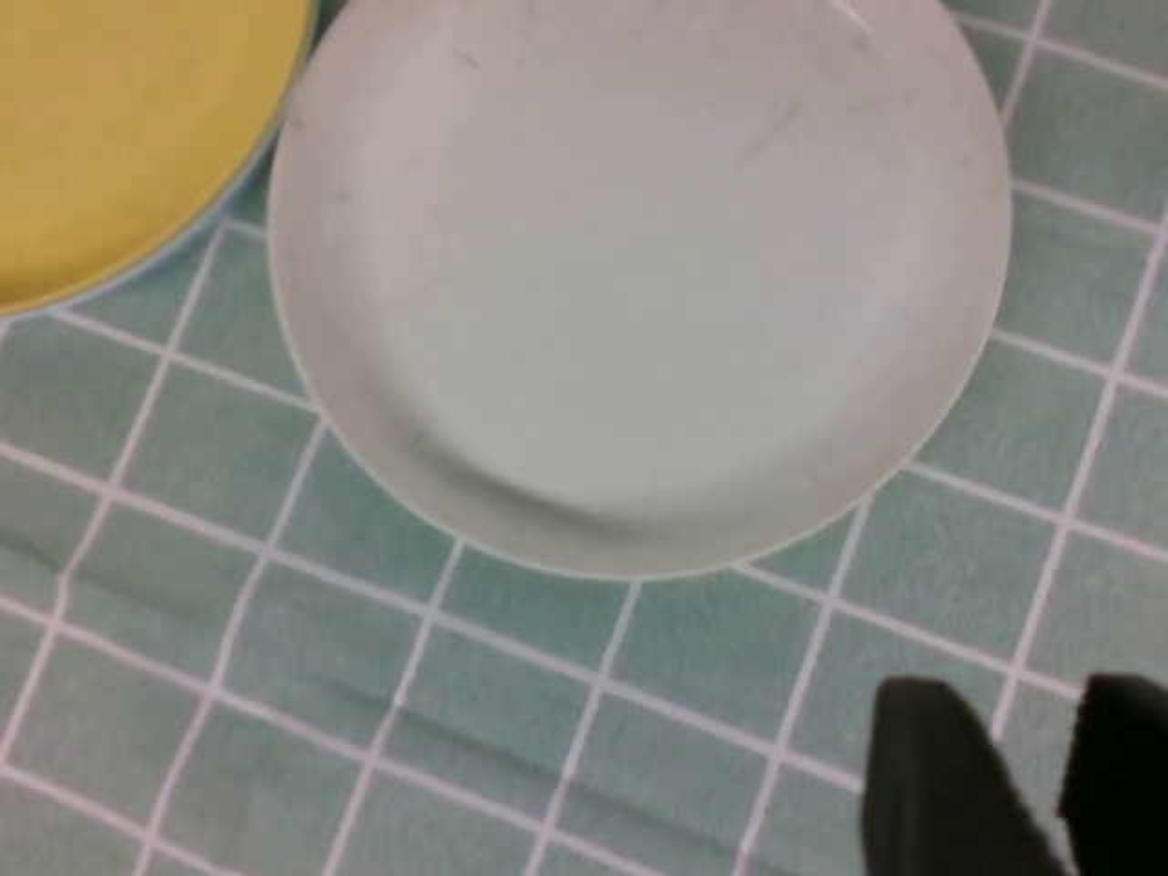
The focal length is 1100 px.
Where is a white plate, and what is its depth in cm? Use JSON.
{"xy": [639, 272], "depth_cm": 30.7}
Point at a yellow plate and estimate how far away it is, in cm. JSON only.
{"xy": [139, 104], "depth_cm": 32.0}
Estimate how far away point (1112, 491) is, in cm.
29.4
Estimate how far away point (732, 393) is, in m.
0.300
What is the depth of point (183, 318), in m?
0.317
